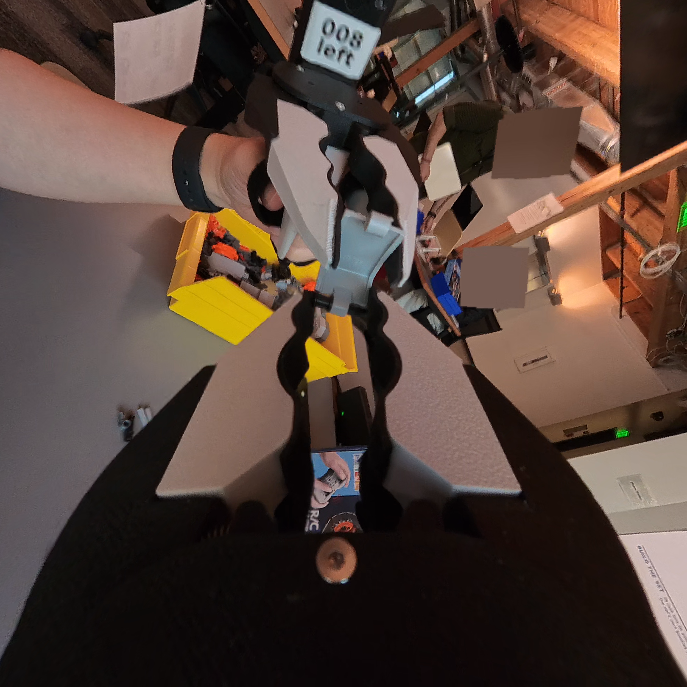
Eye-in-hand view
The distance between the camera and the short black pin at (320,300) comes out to 0.132 meters.
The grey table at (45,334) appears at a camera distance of 0.292 meters.
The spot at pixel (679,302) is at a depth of 4.465 meters.
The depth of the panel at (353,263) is 0.133 meters.
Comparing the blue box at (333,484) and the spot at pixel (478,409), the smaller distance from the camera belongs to the spot at pixel (478,409).
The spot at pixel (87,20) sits 1.473 meters from the camera.
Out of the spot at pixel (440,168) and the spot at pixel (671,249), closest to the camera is the spot at pixel (440,168).
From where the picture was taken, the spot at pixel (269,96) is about 0.159 meters away.
